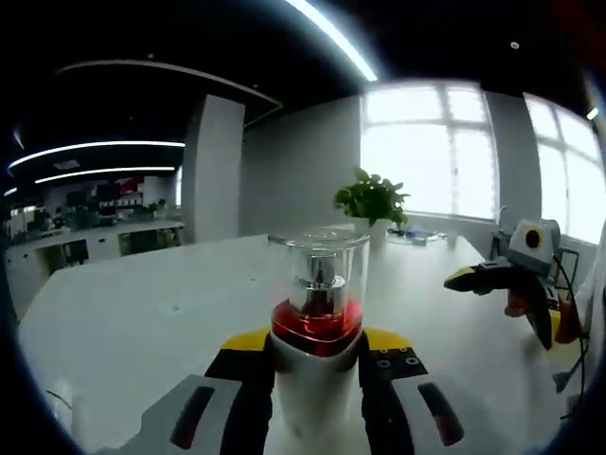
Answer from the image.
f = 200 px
What is the depth value of the potted plant located at (371, 199)? (in centimetres)
84.2
Measure the straight-line distance from pixel (238, 321) to the pump bottle located at (315, 379). (in centimetres)
22.7
Less than 400 centimeters from the camera: is that where pixel (199, 185) is? Reply YES or NO.
YES
Can you tell how far pixel (289, 208) is from the camera? (in centimetres)
299.2
Of the pump bottle located at (315, 379) and pixel (238, 321), which one is farther from the camera?
pixel (238, 321)
depth of pixel (418, 338) relative to pixel (354, 390), how much more
(in centimetres)
7.6
